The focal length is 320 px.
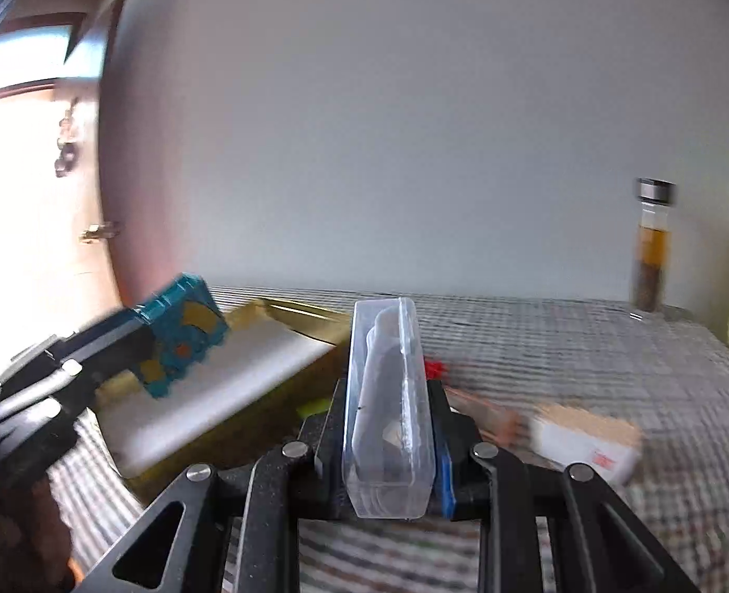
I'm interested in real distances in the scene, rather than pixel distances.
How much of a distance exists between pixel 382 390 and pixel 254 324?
0.336m

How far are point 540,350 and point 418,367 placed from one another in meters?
0.278

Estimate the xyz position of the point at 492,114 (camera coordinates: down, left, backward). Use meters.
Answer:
(-0.277, -0.187, -0.405)

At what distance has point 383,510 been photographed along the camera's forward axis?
87 millimetres

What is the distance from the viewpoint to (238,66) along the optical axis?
533 mm

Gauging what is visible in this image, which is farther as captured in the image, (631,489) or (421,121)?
(421,121)

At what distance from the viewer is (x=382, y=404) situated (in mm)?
96

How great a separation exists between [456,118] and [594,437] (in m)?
0.457

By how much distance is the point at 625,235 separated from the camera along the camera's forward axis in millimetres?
377

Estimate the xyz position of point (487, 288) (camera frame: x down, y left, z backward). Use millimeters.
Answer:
(-13, -198, -498)

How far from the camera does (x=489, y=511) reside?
0.059m

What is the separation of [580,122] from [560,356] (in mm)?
351

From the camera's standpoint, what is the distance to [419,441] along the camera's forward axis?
0.277ft

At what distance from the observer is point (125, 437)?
8.55 inches

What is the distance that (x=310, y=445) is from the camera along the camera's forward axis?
83 millimetres

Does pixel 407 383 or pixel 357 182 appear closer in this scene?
pixel 407 383

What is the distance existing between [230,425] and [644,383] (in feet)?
1.205

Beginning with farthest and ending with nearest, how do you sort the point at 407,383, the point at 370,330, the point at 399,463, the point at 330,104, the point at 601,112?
the point at 330,104, the point at 601,112, the point at 370,330, the point at 407,383, the point at 399,463

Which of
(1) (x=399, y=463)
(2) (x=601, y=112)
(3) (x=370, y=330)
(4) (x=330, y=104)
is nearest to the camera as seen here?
(1) (x=399, y=463)

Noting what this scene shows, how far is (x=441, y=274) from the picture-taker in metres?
0.521

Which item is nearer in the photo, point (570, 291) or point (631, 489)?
point (631, 489)

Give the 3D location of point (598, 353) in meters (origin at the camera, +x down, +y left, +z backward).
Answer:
(0.063, -0.260, -0.288)

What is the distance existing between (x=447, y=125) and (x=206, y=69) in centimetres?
59.5
